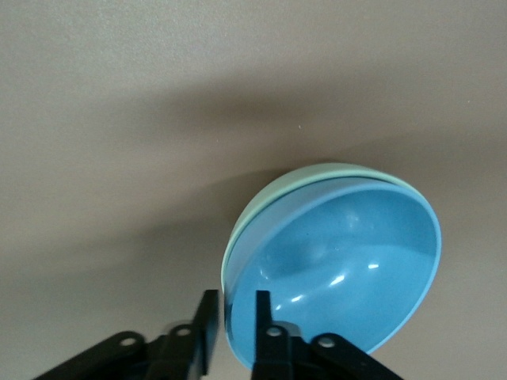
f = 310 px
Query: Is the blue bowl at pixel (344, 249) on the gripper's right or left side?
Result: right
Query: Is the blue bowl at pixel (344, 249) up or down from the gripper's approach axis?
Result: up
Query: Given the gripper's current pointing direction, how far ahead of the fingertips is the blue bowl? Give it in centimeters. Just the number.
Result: 4.6
